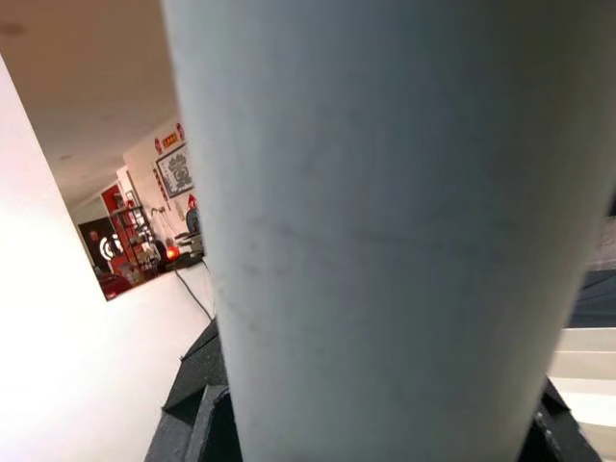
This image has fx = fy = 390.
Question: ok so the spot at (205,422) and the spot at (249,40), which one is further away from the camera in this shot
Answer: I'd go with the spot at (205,422).

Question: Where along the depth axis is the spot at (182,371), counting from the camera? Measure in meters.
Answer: The spot at (182,371) sits about 0.072 m away.

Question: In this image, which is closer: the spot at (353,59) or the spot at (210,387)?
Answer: the spot at (353,59)

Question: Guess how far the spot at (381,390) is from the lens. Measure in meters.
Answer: The depth is 0.052 m.

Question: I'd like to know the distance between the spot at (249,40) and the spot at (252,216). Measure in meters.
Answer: About 0.019 m, straight-line.

